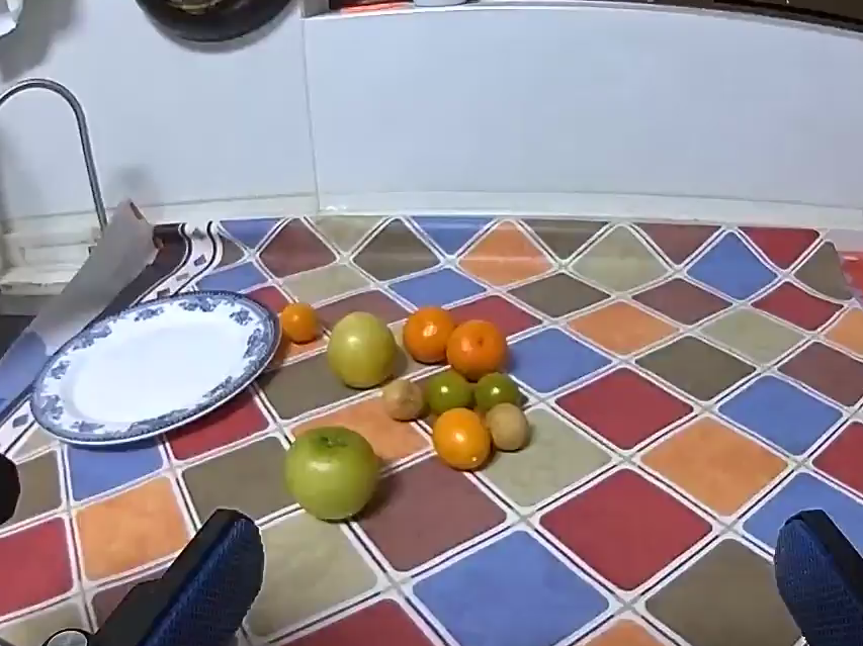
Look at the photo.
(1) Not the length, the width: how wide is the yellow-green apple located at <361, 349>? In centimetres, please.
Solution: Maybe 5.0 cm.
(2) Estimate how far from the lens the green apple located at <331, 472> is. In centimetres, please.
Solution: 30.0 cm.
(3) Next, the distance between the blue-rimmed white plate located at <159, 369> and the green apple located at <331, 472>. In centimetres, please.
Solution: It comes to 24.0 cm.
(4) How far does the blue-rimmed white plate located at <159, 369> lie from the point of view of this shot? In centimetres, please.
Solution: 43.8 cm.
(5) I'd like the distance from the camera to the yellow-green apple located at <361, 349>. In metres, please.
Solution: The depth is 0.411 m.
